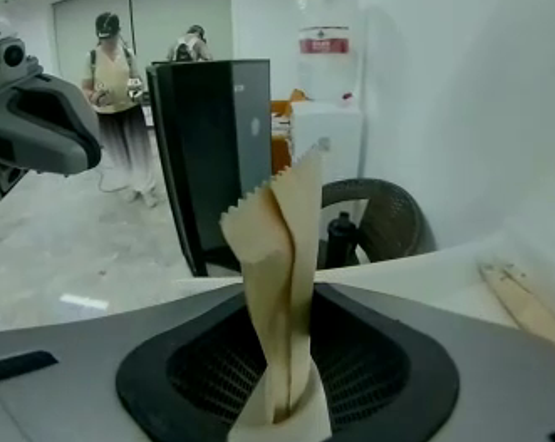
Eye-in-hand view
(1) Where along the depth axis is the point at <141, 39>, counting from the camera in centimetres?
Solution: 300.5 centimetres.
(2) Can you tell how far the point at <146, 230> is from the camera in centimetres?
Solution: 163.8 centimetres.
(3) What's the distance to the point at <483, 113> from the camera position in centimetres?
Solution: 35.0 centimetres.
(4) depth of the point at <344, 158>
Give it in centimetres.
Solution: 100.5 centimetres.
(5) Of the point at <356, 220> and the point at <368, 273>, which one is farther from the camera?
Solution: The point at <356, 220>.
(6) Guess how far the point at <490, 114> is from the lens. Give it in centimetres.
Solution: 33.4 centimetres.
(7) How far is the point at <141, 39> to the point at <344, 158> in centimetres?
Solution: 400.0 centimetres.
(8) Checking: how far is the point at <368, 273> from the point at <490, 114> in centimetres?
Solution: 36.0 centimetres.
